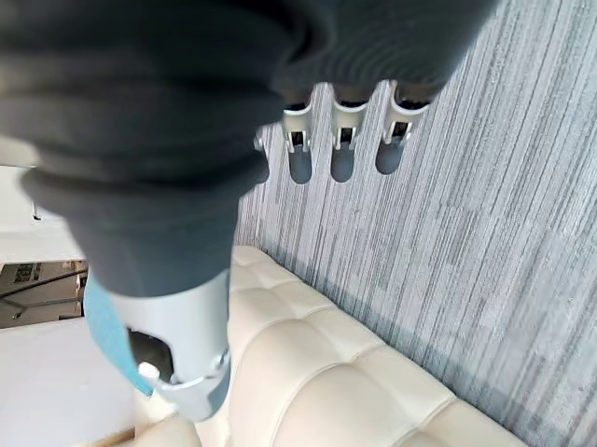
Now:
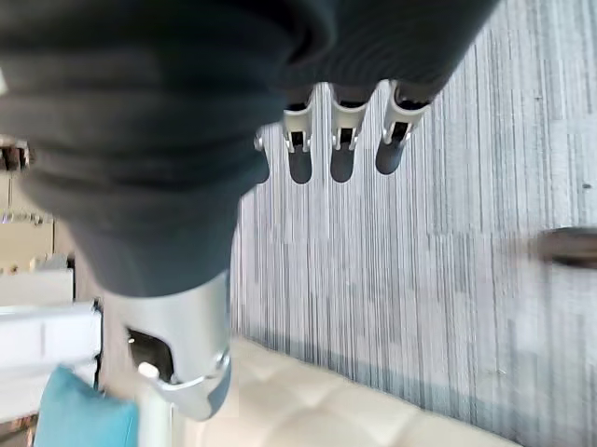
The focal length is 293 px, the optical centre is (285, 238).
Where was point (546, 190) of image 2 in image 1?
[566, 192]
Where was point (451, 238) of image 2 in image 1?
[459, 213]
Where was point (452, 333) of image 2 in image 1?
[430, 294]
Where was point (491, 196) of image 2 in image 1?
[512, 183]
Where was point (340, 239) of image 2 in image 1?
[360, 185]
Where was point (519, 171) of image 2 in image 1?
[550, 165]
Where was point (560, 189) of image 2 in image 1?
[580, 196]
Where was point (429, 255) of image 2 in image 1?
[435, 223]
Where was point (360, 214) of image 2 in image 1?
hidden
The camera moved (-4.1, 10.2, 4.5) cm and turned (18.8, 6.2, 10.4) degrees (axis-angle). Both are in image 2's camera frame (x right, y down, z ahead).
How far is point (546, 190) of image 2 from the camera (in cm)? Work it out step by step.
In image 1: (566, 192)
Lens distortion: small
With the camera's turn undone = (566, 192) rotated by (-18.8, -6.2, -10.4) degrees = (503, 246)
Parallax in y = 246 - 190 = 56 px
Pixels from centre = 246 - 238 = 8 px
Depth = (focal length * move down - pixels from centre * move ahead) / parallax = (293 * 10.2 - 8 * 4.5) / 56 = (2988.6 - 36) / 56 = 2952.6 / 56 = 52.7 cm
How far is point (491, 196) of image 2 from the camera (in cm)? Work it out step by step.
In image 1: (512, 183)
Lens distortion: small
With the camera's turn undone = (512, 183) rotated by (-18.8, -6.2, -10.4) degrees = (456, 246)
Parallax in y = 246 - 196 = 50 px
Pixels from centre = 246 - 238 = 8 px
Depth = (focal length * move down - pixels from centre * move ahead) / parallax = (293 * 10.2 - 8 * 4.5) / 50 = (2988.6 - 36) / 50 = 2952.6 / 50 = 59.1 cm
